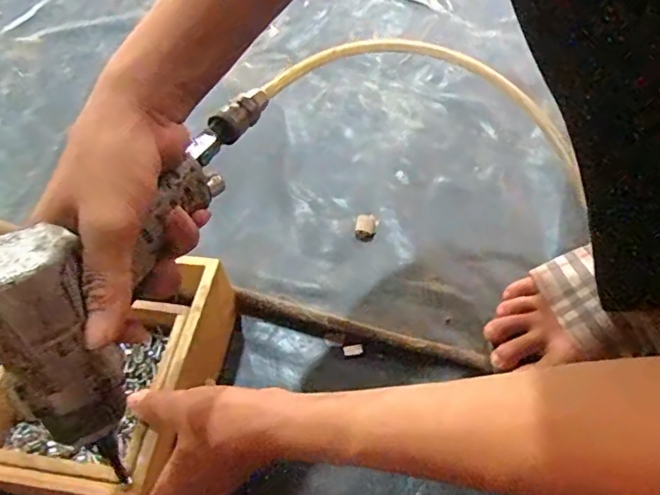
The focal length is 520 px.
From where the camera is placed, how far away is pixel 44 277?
23.3 centimetres

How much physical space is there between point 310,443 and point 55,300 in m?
0.147

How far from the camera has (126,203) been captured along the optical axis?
0.865 ft

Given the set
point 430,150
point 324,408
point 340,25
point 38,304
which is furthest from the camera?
point 340,25

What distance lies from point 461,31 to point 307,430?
0.648 meters

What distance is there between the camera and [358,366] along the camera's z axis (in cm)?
47.3

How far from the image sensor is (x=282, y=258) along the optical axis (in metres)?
0.548

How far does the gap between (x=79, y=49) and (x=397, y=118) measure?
0.509 metres

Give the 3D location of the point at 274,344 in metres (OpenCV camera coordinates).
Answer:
(-0.053, 0.091, 0.487)

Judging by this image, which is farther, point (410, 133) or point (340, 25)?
point (340, 25)

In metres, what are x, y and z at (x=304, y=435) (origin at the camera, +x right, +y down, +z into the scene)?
(-0.014, 0.101, 0.279)

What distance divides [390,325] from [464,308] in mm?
72

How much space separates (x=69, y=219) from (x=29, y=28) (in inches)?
29.51

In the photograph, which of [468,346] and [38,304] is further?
[468,346]

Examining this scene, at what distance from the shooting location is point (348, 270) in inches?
20.82

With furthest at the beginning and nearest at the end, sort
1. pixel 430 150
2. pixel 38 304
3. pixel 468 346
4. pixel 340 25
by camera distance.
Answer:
pixel 340 25
pixel 430 150
pixel 468 346
pixel 38 304

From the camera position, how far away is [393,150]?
631 mm

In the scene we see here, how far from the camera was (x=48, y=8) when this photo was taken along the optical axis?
33.80 inches

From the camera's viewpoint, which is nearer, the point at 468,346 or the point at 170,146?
the point at 170,146

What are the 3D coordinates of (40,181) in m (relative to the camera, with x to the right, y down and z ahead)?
(-0.362, -0.083, 0.647)

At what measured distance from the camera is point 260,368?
48.1cm

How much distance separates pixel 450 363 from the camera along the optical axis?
0.464 metres

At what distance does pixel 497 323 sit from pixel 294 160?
310mm
